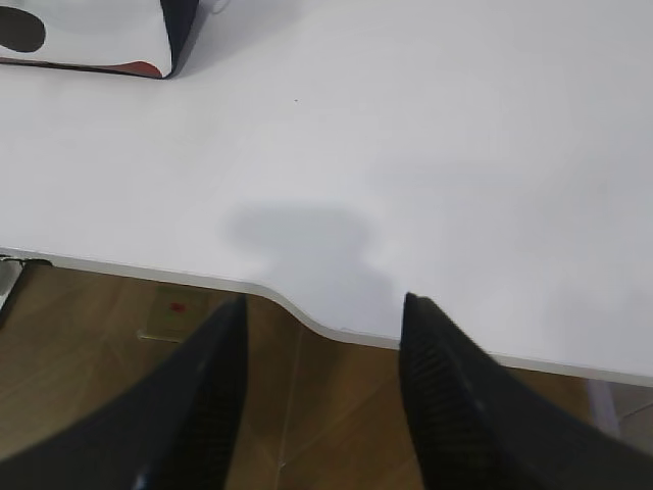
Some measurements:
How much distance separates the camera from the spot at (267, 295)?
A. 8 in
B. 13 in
B.

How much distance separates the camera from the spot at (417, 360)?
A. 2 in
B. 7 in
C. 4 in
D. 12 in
C.

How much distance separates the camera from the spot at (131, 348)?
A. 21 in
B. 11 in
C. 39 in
C.

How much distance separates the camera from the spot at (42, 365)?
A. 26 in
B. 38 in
B.

